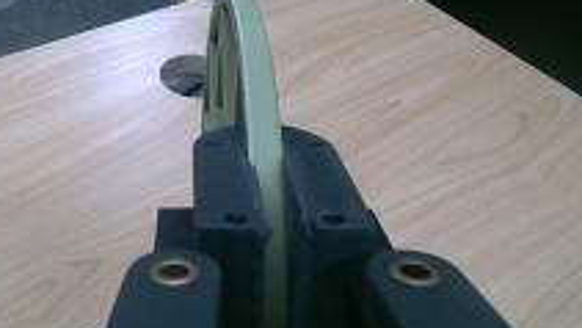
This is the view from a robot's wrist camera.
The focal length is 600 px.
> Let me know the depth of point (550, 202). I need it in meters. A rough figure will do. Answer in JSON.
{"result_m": 0.41}
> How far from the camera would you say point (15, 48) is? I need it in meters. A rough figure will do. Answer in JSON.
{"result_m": 1.29}
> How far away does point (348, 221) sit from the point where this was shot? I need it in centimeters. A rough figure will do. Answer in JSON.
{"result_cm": 8}
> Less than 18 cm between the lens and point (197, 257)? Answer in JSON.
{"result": true}
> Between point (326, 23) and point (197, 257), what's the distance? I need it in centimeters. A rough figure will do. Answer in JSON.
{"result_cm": 45}
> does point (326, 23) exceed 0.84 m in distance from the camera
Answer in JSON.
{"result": false}
